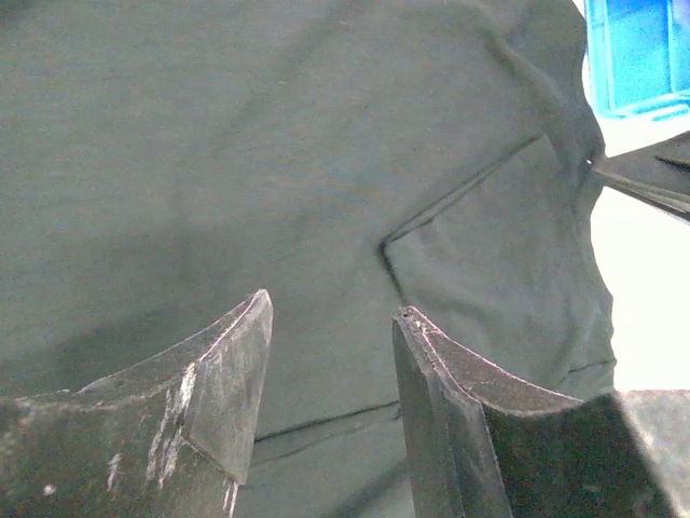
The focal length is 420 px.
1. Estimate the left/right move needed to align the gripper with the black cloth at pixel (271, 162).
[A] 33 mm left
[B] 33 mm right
A
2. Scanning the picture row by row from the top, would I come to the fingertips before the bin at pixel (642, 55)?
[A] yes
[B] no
B
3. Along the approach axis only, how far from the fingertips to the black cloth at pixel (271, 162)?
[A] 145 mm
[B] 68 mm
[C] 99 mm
C
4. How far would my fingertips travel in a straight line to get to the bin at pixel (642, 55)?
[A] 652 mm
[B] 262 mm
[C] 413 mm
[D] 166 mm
C
